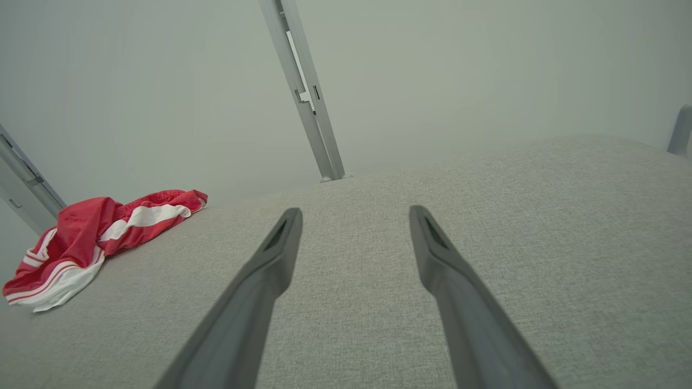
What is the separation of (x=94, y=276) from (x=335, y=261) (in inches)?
16.16

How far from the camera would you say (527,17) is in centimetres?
58.8

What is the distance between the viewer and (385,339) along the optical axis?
0.206m

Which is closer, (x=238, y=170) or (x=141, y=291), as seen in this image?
(x=141, y=291)

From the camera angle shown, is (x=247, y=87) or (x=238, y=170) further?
(x=238, y=170)

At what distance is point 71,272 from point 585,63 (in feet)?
3.690

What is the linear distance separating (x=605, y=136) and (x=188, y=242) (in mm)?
686

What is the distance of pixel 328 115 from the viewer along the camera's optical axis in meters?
0.731

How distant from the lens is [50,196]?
91.3 cm

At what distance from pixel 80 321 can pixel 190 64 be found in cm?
63.2

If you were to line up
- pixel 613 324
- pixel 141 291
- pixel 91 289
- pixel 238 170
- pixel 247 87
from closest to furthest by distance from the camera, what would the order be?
pixel 613 324 → pixel 141 291 → pixel 91 289 → pixel 247 87 → pixel 238 170

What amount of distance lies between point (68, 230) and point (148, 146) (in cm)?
49.0

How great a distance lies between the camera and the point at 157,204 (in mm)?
505

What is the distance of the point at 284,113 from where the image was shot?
743mm

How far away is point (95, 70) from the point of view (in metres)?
0.714

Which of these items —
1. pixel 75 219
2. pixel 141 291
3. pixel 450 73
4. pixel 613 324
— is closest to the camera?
pixel 613 324

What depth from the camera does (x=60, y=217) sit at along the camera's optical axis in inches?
16.23

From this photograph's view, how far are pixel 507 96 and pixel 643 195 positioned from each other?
490mm

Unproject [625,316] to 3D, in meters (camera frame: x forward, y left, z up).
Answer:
(0.176, -0.196, -0.086)

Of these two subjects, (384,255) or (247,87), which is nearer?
(384,255)

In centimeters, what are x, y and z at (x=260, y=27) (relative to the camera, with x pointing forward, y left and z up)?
(64.0, 20.7, 40.5)

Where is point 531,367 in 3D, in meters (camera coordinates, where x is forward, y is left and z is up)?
(0.053, -0.038, -0.036)

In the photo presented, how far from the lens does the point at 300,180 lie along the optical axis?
0.845 m
